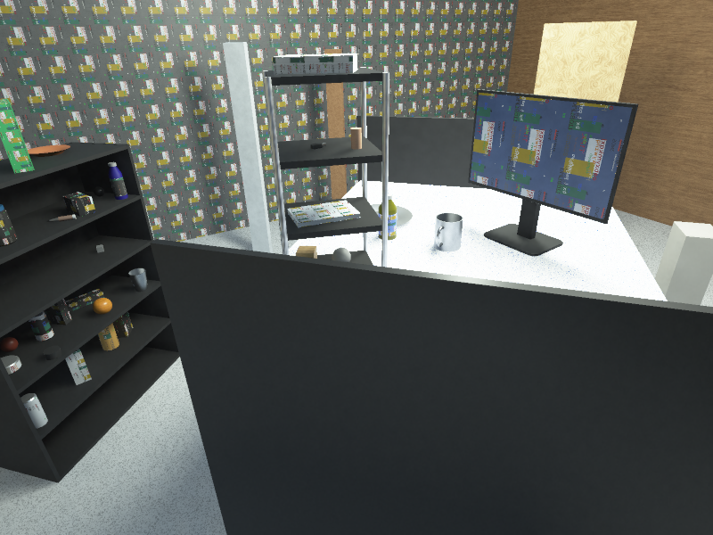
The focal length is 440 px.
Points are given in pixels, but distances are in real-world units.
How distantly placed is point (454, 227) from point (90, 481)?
1.684 meters

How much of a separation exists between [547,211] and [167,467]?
6.006 feet

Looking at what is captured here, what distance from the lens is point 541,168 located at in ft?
4.491

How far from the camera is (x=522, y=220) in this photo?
4.896 feet

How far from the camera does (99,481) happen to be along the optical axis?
171.2 cm

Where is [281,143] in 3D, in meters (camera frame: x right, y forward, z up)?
(-0.206, 1.203, 0.341)

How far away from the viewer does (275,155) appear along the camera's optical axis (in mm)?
997

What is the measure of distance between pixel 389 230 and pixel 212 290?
764mm

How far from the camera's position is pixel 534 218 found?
1.452 m

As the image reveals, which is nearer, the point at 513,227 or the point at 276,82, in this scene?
the point at 276,82

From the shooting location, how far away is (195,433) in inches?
75.12

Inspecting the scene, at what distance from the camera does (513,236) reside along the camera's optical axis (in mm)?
1512

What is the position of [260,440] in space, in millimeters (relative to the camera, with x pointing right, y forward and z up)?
(-234, 1071, -421)

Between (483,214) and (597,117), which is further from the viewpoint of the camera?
(483,214)

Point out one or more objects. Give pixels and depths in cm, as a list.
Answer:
- monitor [548,158]: 133.9 cm
- cylinder [356,137]: 110.1 cm
- book [315,63]: 99.0 cm

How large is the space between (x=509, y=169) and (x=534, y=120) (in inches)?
6.99

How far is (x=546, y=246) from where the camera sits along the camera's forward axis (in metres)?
1.437

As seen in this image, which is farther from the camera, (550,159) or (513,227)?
(513,227)
